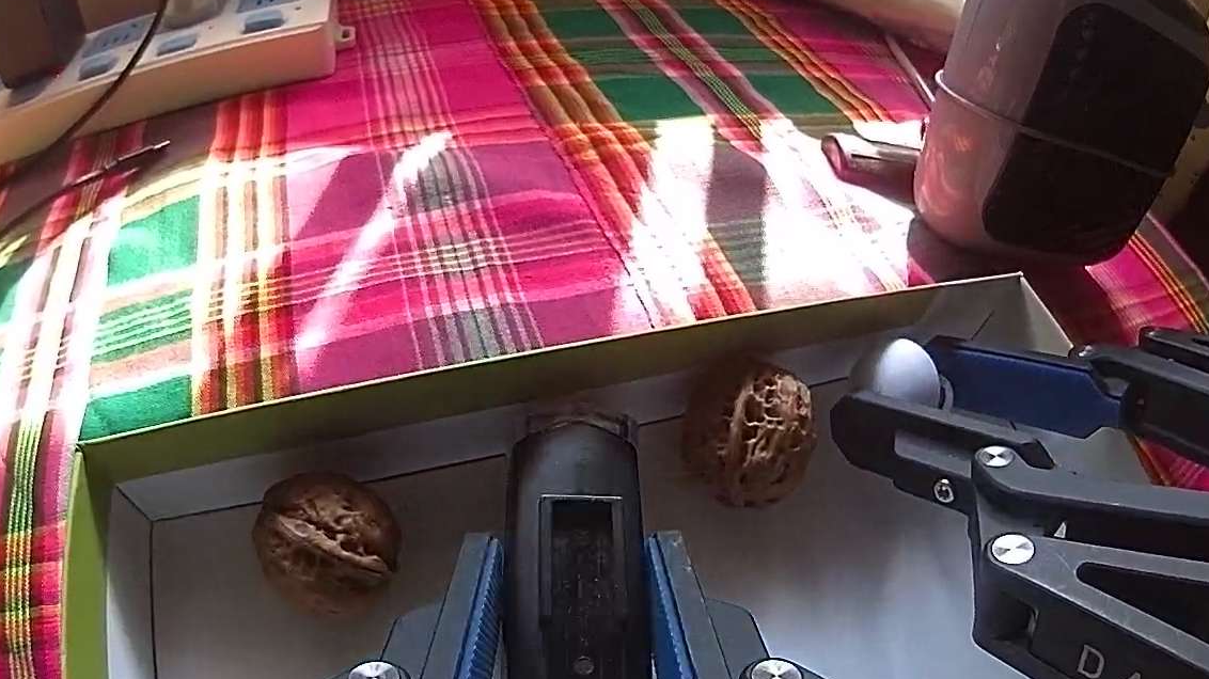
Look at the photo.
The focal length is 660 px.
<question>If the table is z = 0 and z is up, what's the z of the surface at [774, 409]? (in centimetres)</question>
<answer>2.8 centimetres</answer>
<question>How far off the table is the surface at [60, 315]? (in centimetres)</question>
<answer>0.0 centimetres</answer>
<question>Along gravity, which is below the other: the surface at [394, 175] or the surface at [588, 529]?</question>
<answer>the surface at [394, 175]</answer>
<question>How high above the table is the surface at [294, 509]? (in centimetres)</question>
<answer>2.4 centimetres</answer>
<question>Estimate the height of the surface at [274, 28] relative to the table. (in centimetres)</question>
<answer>2.5 centimetres</answer>
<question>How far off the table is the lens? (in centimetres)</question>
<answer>13.4 centimetres</answer>
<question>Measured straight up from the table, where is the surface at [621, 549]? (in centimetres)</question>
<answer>2.7 centimetres</answer>
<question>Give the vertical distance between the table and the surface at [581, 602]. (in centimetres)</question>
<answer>2.6 centimetres</answer>
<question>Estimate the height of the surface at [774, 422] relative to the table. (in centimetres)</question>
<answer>2.8 centimetres</answer>
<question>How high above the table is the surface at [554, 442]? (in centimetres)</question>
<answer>2.6 centimetres</answer>
